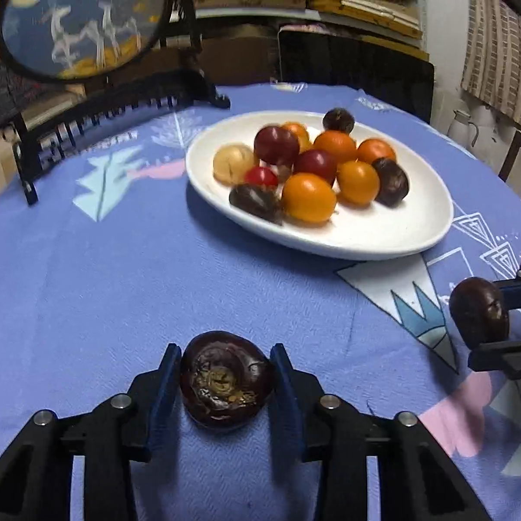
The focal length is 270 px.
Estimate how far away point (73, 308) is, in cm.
16.9
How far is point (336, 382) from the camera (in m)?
0.126
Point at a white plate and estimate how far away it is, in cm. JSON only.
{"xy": [376, 232], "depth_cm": 18.2}
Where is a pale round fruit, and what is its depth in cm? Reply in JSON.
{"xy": [234, 159], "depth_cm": 20.4}
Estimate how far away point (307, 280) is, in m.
0.167
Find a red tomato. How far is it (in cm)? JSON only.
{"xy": [258, 175], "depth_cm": 19.2}
